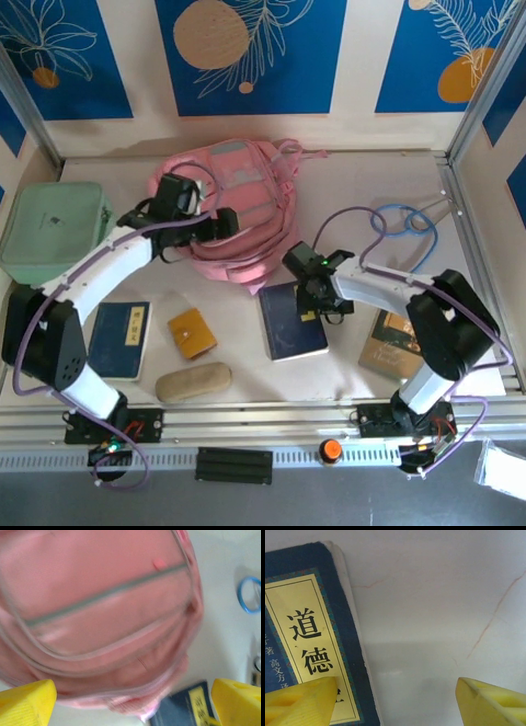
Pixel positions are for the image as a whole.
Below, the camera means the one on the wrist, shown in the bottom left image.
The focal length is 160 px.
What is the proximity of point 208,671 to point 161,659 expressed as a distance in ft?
0.58

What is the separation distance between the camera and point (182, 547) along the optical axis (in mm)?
228

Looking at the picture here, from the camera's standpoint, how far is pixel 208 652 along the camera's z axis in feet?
1.13

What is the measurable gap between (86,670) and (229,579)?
1.381 ft

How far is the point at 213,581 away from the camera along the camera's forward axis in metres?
0.38

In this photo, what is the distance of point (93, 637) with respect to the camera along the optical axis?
16.9 cm

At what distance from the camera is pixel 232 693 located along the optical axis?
0.07m

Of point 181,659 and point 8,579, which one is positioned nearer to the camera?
point 8,579

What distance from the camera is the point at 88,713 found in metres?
0.22

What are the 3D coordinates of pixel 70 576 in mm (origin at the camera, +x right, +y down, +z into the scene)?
(-62, -54, 166)

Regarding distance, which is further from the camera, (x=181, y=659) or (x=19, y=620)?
(x=181, y=659)

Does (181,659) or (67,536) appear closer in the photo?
(67,536)

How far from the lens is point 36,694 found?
7.8 cm

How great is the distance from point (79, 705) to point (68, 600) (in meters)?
0.11

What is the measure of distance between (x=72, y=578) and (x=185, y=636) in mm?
165

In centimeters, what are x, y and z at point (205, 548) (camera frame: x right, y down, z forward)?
(18.2, -19.3, 38.6)

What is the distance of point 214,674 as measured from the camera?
342 mm
